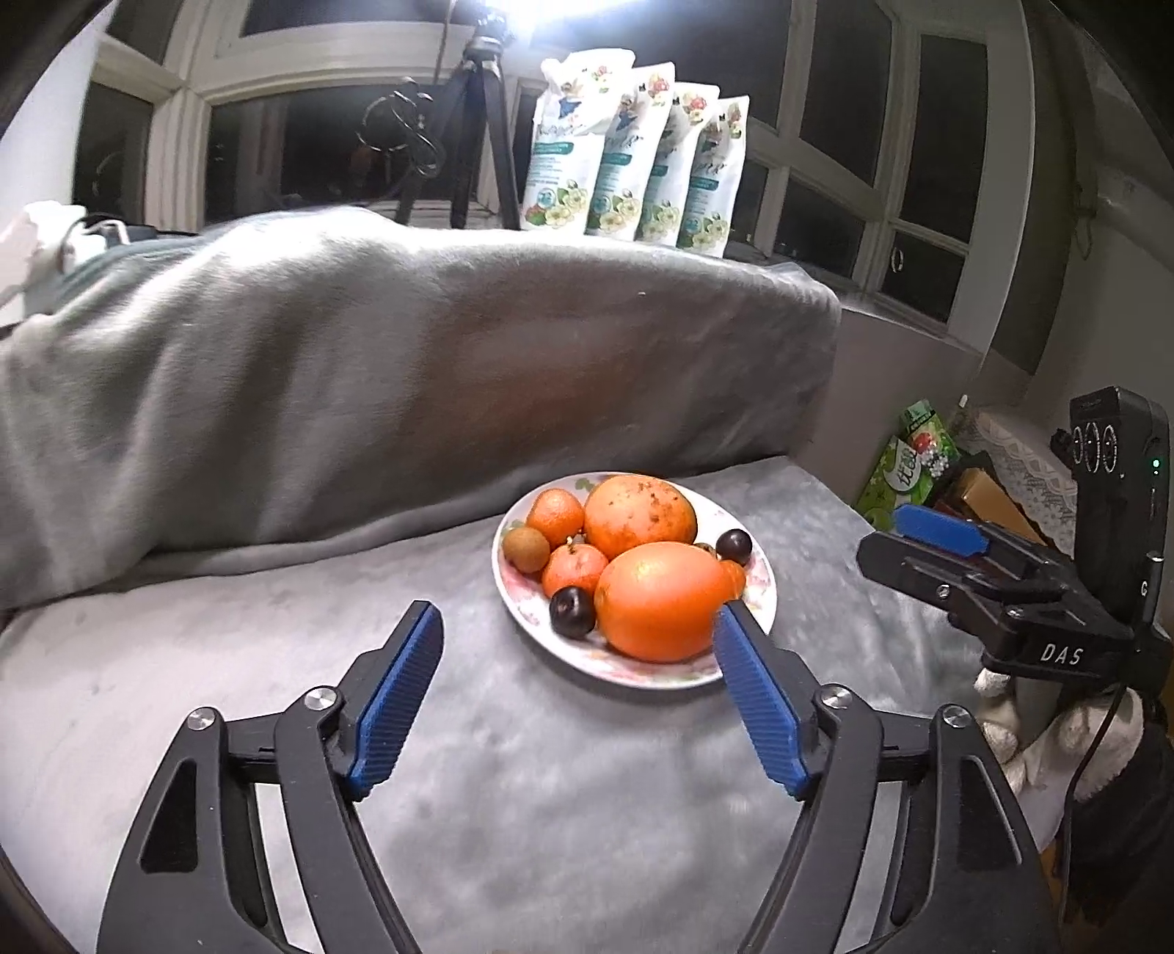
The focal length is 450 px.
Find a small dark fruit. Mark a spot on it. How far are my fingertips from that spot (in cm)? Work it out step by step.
Where the fingertips would meet: at (577, 604), depth ≈ 13.1 cm
Small dark fruit: at (572, 607), depth ≈ 22.4 cm
Forward = object depth − fingertip depth = 22.4 − 13.1 = 9.3 cm
Right of the fingertips ≈ -0.2 cm
Down from the fingertips ≈ 2.7 cm
Distance = √(forward² + right² + down²) = √(9.3² + (-0.2)² + 2.7²) = 9.7 cm
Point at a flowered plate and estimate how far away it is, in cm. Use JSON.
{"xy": [519, 591], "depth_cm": 24.6}
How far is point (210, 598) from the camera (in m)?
0.21
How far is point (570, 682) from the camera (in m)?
0.23
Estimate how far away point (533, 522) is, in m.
0.27
